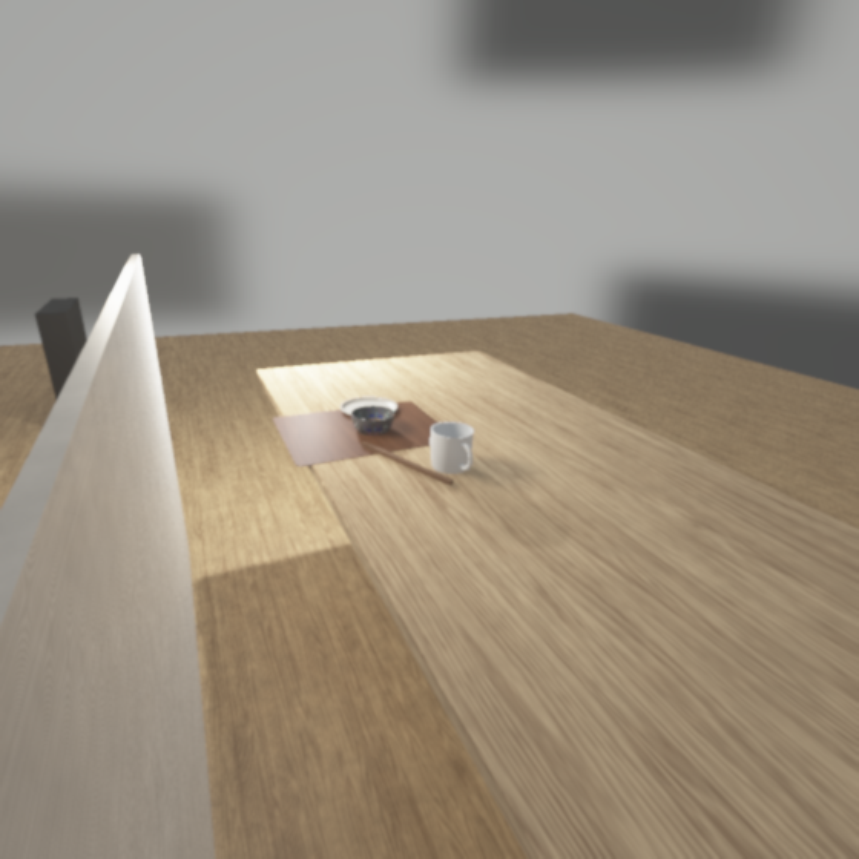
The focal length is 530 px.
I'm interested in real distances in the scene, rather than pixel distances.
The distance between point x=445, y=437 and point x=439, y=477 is 9 cm.
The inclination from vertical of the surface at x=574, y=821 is 90 degrees.
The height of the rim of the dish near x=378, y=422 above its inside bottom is 5 cm.
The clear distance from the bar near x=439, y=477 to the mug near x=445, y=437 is 2 cm.
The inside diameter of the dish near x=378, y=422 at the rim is 11 cm.
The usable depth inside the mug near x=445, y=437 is 8 cm.
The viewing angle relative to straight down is 67 degrees.
